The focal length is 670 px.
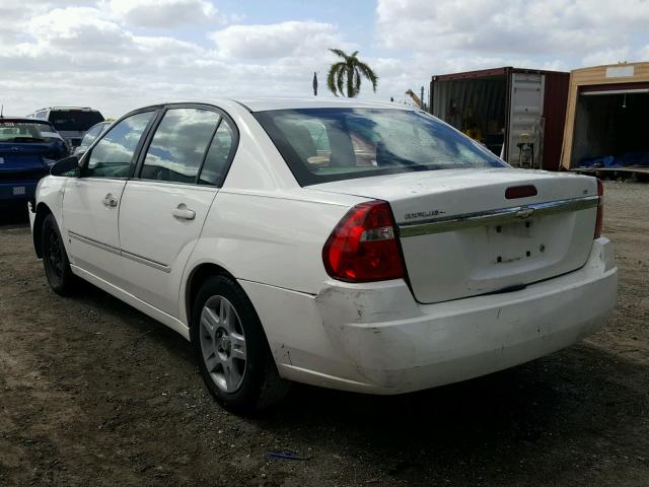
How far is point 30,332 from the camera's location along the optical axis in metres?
4.79

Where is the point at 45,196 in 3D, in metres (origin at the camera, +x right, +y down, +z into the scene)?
(-2.29, -0.39, 5.53)

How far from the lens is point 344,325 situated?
2.62m

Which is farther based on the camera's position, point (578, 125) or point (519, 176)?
point (578, 125)

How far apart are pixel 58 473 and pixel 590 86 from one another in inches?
655

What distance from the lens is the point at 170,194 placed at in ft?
12.1

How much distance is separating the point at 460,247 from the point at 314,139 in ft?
3.36

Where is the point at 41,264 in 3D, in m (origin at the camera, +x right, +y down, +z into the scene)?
(-2.98, 0.22, 7.09)

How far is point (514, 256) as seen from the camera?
9.64ft

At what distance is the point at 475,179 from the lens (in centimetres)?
299

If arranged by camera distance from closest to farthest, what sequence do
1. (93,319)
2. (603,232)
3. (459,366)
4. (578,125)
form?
(459,366) < (93,319) < (603,232) < (578,125)

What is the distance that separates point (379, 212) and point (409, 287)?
316mm

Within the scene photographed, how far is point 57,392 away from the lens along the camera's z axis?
3.72m

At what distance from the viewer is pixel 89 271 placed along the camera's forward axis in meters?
4.86

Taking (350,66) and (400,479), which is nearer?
(400,479)

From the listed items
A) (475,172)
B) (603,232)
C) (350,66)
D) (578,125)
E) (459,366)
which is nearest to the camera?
(459,366)

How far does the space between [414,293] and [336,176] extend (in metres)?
0.76

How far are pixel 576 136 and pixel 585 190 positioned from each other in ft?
50.8

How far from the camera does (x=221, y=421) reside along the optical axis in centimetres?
332

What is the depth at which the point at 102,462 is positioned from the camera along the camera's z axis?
2.96m

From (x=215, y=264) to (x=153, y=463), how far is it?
941 millimetres

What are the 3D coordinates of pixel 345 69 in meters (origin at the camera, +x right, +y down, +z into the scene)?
(1.07, -8.93, 34.62)

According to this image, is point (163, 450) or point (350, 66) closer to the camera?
point (163, 450)
